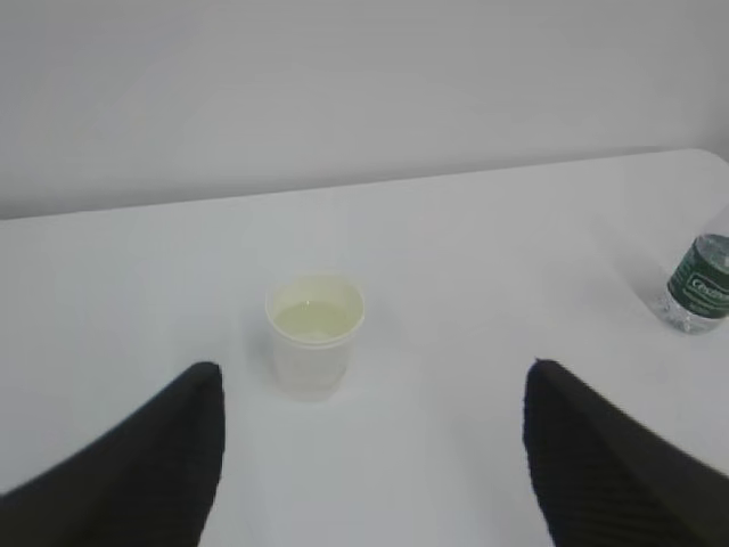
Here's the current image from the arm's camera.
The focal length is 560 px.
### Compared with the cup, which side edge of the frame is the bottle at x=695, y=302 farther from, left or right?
Left

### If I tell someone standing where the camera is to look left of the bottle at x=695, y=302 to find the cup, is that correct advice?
Yes

